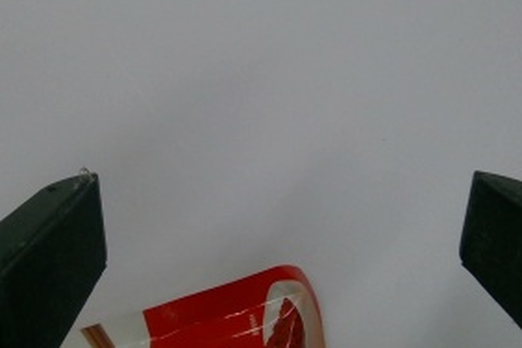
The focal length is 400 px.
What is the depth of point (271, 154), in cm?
18.9
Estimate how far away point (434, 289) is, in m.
0.15
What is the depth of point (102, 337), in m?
0.14
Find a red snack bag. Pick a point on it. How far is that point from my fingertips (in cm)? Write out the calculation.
Where the fingertips would meet: at (273, 193), depth: about 11.4 cm
Red snack bag: at (234, 337), depth: about 13.1 cm
Ahead = object depth - fingertip depth = 13.1 - 11.4 = 1.7 cm
Right of the fingertips: about -1.1 cm
Down from the fingertips: about 4.9 cm
Straight-line distance = sqrt(ahead^2 + right^2 + down^2) = sqrt(1.7^2 + (-1.1)^2 + 4.9^2) = 5.3 cm
